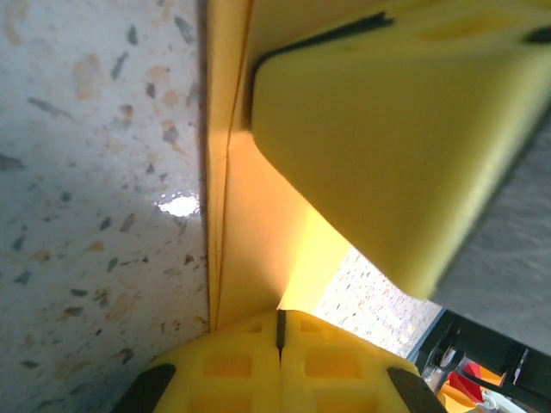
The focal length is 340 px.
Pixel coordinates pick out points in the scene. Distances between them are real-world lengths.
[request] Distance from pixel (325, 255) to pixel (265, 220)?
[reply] ~3.6 cm
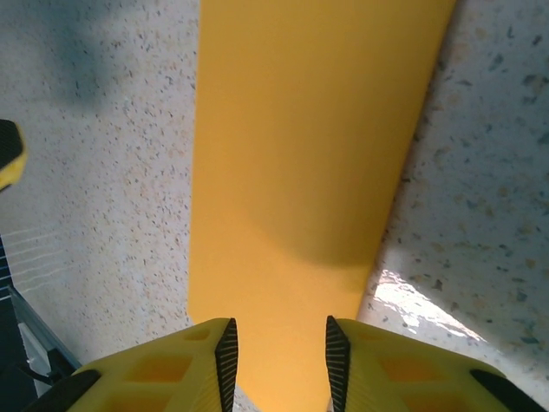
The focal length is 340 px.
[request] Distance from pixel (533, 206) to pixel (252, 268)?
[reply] ~10.3 cm
